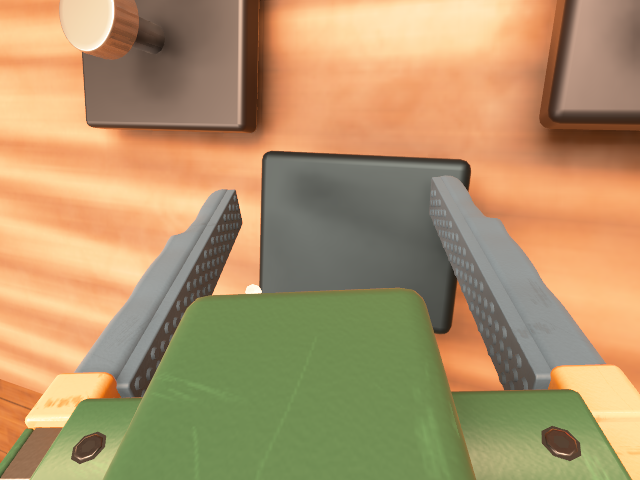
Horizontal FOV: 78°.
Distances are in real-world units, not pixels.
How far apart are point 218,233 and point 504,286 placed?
94 millimetres

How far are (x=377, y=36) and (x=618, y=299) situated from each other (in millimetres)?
179

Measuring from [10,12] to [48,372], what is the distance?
0.299 metres

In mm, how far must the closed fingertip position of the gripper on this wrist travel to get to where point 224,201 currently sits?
45

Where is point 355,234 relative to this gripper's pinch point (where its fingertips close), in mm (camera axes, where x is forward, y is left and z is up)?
(17, -11, -14)

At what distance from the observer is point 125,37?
0.192 meters

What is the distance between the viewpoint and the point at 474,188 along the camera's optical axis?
20.5cm

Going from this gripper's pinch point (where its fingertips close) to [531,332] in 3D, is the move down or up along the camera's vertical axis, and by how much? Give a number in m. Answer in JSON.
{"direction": "down", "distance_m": 0.036}

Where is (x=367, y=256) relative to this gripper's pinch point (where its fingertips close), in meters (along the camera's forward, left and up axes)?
(0.017, -0.017, -0.024)

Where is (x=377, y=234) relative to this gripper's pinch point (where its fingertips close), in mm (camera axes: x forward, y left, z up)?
(13, -21, -14)

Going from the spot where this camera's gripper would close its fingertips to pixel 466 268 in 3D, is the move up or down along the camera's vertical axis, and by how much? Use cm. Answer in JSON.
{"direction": "down", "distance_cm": 2.5}

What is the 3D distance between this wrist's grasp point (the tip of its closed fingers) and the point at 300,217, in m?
0.030

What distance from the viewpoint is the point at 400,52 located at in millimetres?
207

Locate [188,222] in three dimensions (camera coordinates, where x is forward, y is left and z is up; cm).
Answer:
(27.3, 9.1, 1.2)

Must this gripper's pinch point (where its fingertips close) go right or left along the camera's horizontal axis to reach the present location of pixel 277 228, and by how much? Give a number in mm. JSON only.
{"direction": "left", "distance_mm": 27}

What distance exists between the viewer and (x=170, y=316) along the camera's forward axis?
10.2 cm

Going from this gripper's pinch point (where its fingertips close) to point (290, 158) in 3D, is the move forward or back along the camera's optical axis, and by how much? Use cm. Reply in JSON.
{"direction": "forward", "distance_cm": 2.3}

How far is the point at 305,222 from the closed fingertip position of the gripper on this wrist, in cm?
2.9

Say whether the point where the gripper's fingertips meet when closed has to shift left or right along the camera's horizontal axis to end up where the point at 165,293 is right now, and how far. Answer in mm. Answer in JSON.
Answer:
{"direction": "left", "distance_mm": 47}

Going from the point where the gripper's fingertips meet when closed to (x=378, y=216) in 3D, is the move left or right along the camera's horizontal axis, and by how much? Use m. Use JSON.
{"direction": "right", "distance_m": 0.021}
